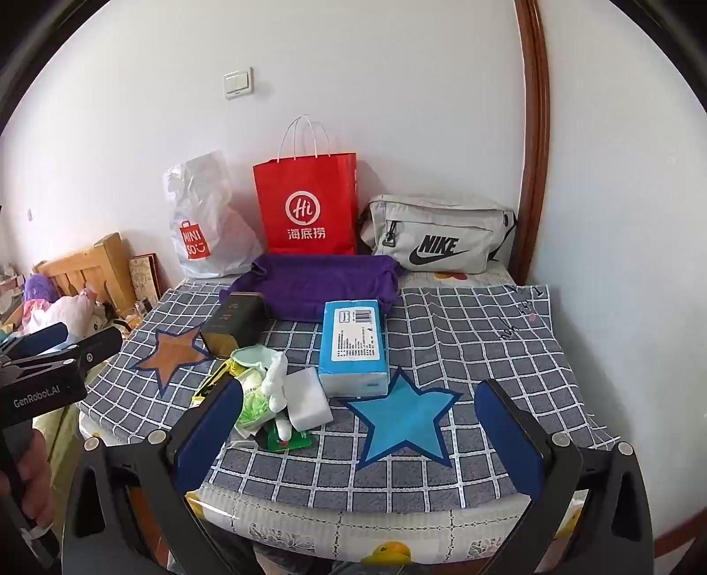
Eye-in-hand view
1. Width of the blue tissue box at pixel 352,356 please. Measure in cm.
8.7 cm
2. What's the depth to the blue star at pixel 403,418? Measure in cm.
33.0 cm
3. between the white sponge block at pixel 308,406 and the red paper bag at pixel 308,200 which is further from camera
the red paper bag
4. Depth estimate for the purple cloth at pixel 295,286, please. Measure in cm.
60.3 cm
5. How far away does the blue tissue box at pixel 352,356 sit from the point where this was shot? Measure in cm.
35.6 cm
